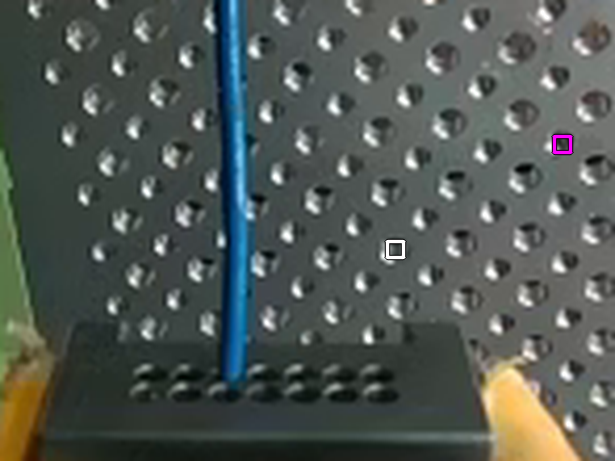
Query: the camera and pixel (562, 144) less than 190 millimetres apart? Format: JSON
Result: {"result": false}
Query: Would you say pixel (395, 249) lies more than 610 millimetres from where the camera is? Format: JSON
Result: {"result": false}
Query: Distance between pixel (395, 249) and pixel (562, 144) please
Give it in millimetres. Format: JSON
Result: {"result_mm": 59}
